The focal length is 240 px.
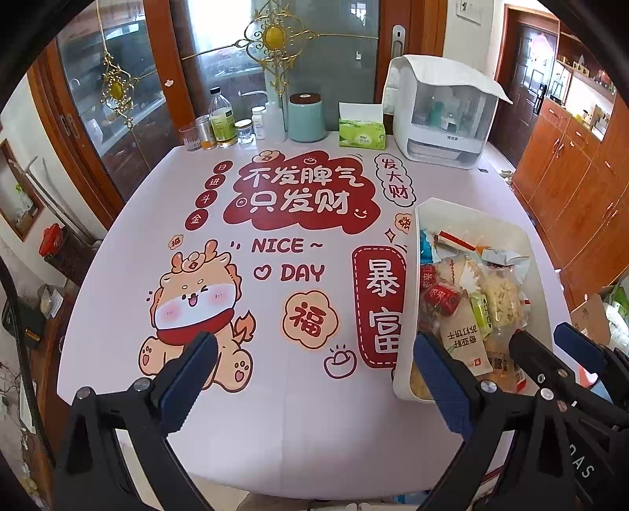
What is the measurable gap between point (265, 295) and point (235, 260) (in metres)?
0.09

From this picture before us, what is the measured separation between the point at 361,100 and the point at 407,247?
1.725 feet

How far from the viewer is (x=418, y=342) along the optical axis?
0.10m

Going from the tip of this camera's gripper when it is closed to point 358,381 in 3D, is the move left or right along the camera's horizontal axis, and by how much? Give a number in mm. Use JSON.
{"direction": "right", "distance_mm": 60}

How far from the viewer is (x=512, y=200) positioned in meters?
0.49

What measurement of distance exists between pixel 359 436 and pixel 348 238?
1.045 ft

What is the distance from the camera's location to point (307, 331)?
0.33m

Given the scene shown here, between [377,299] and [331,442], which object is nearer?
[331,442]

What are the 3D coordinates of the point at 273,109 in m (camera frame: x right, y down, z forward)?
(-0.108, -0.430, 0.555)

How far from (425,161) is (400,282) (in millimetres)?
399

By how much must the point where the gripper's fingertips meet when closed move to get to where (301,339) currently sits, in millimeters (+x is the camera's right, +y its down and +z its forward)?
(-16, 67, 195)

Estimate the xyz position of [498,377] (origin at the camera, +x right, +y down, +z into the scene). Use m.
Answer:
(0.249, 0.149, 0.227)

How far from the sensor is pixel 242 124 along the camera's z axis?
0.61 m

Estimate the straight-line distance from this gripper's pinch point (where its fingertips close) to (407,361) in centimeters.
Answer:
15.9

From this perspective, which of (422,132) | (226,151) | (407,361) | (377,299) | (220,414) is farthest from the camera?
(226,151)

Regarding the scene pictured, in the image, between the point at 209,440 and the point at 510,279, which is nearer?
the point at 209,440

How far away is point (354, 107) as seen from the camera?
0.56 meters

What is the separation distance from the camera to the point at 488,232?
36.3 cm

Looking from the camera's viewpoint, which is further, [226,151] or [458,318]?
[226,151]

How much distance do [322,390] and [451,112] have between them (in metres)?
0.65

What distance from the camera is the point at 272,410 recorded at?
0.892ft

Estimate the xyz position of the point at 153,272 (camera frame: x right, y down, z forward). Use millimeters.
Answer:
(-313, 12, 399)

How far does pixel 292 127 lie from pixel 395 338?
59.3 centimetres

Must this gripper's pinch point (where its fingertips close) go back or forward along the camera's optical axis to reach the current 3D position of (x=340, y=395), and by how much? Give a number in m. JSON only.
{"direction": "forward", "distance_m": 0.150}

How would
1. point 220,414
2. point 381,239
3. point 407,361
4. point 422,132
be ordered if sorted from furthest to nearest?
point 422,132 > point 381,239 > point 220,414 > point 407,361

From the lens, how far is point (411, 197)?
0.48 metres

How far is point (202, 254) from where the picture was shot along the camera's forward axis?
417mm
